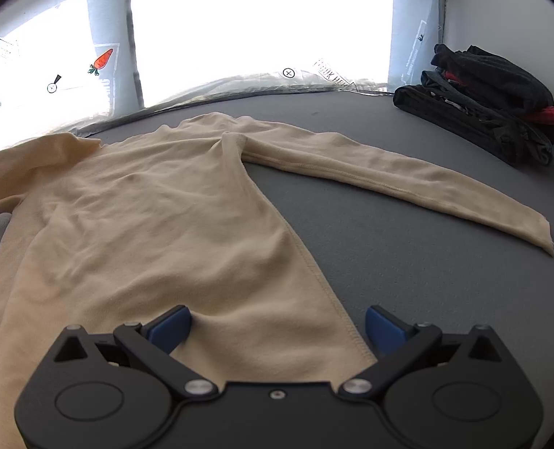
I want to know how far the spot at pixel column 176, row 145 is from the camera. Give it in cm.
33.3 centimetres

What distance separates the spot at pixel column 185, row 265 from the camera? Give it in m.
0.176 metres

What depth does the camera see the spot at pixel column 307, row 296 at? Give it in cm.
15.5 centimetres

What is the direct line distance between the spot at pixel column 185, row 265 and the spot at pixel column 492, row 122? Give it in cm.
54.3 centimetres

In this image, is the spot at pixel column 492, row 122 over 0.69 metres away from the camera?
No

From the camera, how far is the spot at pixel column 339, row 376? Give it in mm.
116 millimetres

